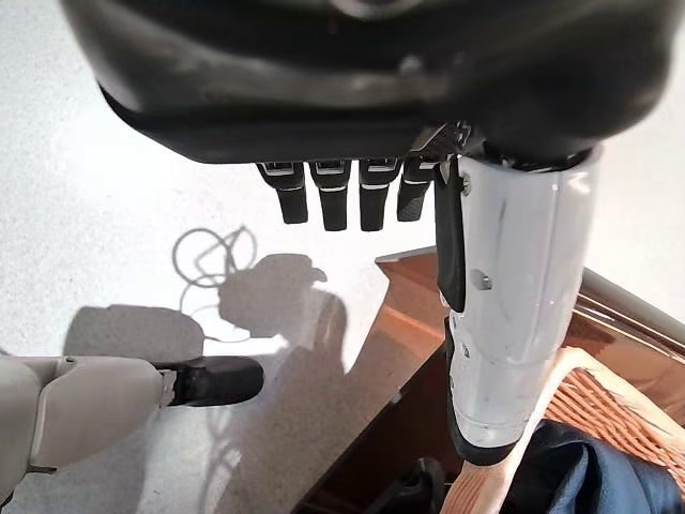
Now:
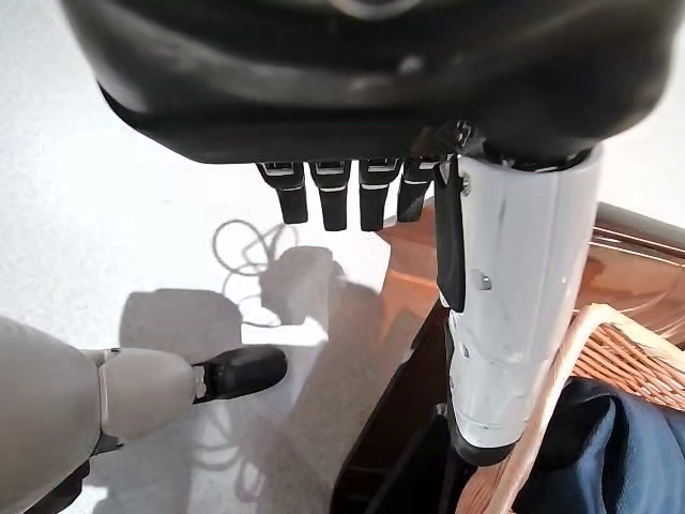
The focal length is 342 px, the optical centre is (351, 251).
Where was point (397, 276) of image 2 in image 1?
[393, 314]
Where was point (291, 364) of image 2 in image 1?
[265, 381]
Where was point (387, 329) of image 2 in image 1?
[371, 363]
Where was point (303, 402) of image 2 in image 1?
[270, 424]
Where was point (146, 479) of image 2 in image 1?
[85, 479]
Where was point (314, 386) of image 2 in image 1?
[285, 409]
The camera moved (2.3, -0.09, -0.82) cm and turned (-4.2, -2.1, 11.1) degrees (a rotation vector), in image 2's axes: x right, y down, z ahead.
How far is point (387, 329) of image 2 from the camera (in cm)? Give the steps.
In image 1: (371, 363)
Lens distortion: small
Corrected for the turn = (371, 363) rotated by (4.2, 2.1, -11.1) degrees = (401, 329)
Parallax in x = 401 - 387 = 14 px
Pixels from centre = 401 - 351 = 50 px
Depth = (focal length * move right - pixels from centre * move ahead) / parallax = (342 * 2.3 - 50 * (-0.82)) / 14 = (786.6 - (-41)) / 14 = 827.6 / 14 = 59.1 cm
